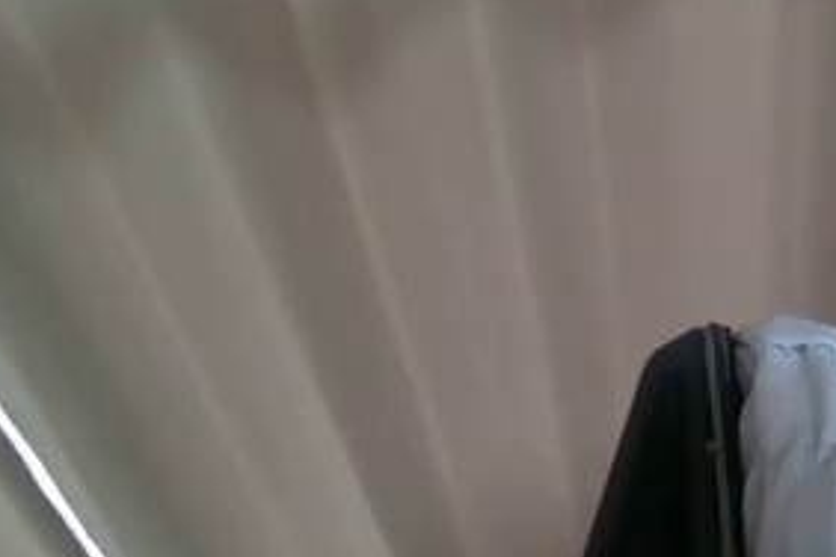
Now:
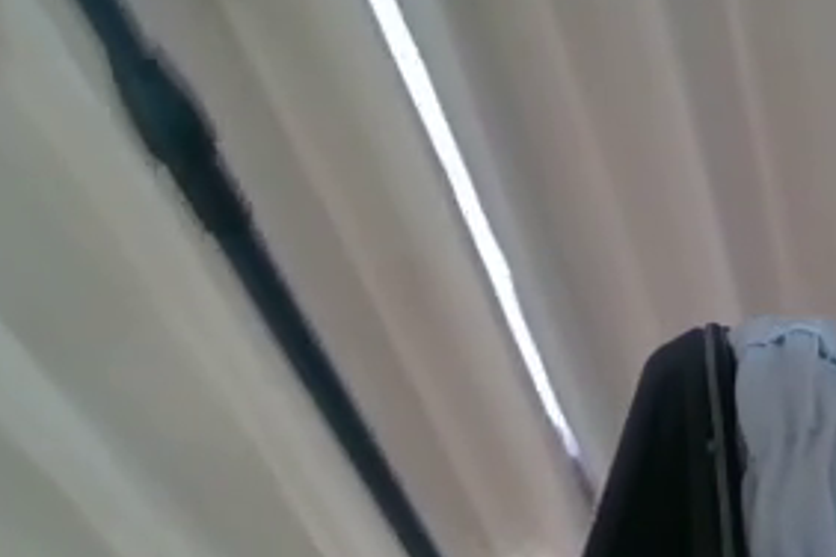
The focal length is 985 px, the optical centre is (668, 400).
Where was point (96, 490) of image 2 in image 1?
out of view
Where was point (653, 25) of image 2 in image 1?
[271, 287]
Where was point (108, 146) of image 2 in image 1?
out of view
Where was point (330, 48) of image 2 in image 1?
out of view
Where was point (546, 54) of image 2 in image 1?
[141, 314]
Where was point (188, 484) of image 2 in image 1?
out of view
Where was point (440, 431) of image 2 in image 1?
out of view
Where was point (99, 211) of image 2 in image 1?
out of view
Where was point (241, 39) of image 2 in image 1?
out of view
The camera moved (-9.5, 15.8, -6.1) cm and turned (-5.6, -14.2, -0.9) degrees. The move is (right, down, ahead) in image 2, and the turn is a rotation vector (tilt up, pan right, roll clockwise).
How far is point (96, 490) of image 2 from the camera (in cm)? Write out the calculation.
Match in image 1: out of view, so can't triangulate
Estimated depth ≈ 103.5 cm
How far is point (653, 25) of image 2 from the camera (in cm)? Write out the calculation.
Match in image 1: (271, 287)
Lens distortion: small
Corrected for the turn = (271, 287) rotated by (5.6, 14.2, 0.9) degrees = (533, 194)
Shift in y = 194 − 25 = 169 px
Pixels from centre = 194 − 400 = -206 px
Depth = (focal length × move down − pixels from centre × move ahead) / shift = (985 × 15.8 − (-206) × (-6.1)) / 169 = (15563 − 1256.6) / 169 = 14306.4 / 169 = 84.7 cm
